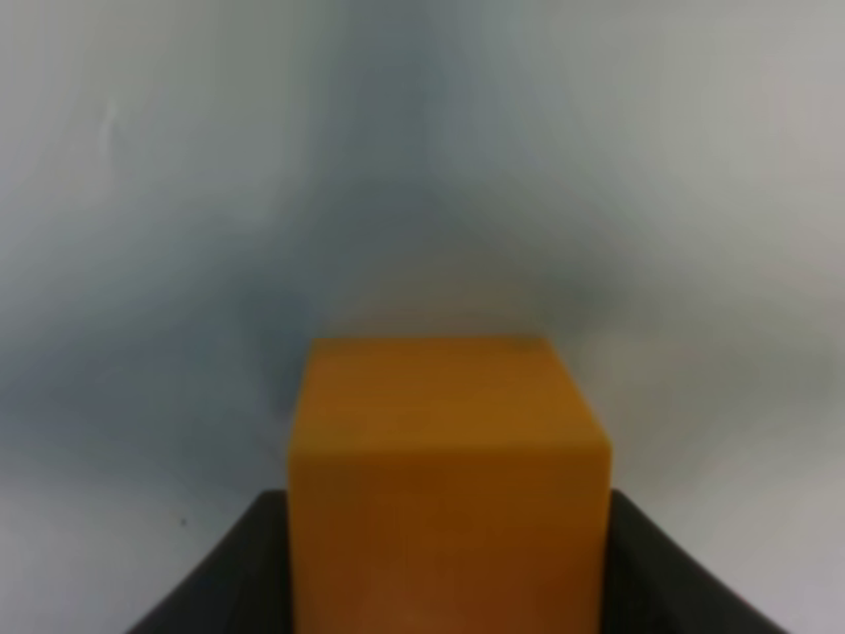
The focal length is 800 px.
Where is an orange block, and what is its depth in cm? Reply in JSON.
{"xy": [450, 461], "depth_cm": 10.0}
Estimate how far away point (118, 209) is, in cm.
12.7
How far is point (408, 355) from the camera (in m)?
0.13
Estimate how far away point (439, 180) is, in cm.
12.8
